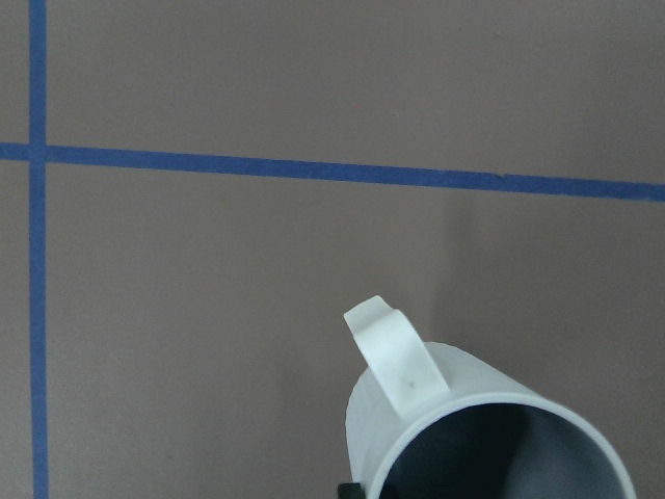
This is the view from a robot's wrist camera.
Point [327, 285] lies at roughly 28.5 centimetres from the camera.
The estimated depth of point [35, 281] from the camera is 29.2 centimetres.
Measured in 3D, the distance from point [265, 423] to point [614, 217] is 23.8 centimetres.
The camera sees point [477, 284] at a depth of 28.1 centimetres.
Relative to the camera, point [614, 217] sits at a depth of 27.4 centimetres.
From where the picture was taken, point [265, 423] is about 29.7 centimetres away.
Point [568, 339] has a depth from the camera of 28.3 centimetres.
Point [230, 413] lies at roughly 29.7 centimetres from the camera.
